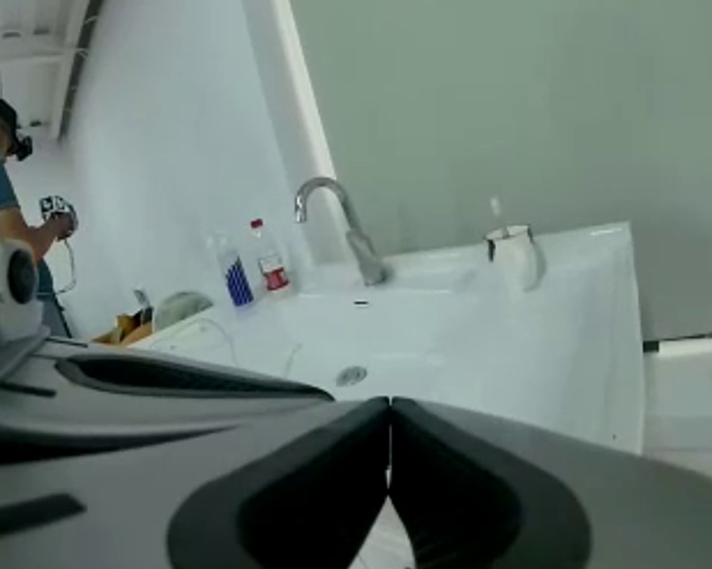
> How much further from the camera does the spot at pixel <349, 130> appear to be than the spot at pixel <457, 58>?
The extra depth of the spot at pixel <349, 130> over the spot at pixel <457, 58> is 25.6 centimetres.
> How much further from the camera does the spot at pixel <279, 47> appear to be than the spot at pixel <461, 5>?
The extra depth of the spot at pixel <279, 47> over the spot at pixel <461, 5> is 28.6 centimetres.
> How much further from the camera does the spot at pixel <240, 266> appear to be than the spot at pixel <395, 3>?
The extra depth of the spot at pixel <240, 266> over the spot at pixel <395, 3> is 25.5 centimetres.
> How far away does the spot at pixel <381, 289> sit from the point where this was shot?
Measured from the camera, the spot at pixel <381, 289> is 73.4 centimetres away.
